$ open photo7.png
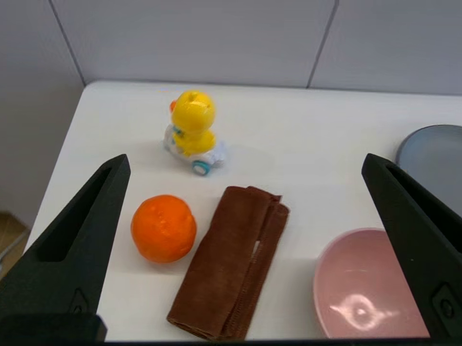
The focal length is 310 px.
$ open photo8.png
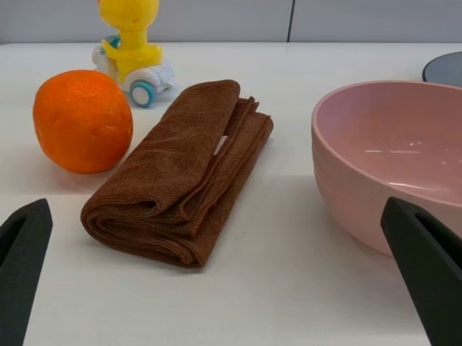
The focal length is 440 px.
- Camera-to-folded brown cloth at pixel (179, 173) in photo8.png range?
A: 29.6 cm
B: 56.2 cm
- A
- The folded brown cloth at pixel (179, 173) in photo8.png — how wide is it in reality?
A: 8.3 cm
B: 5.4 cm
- A
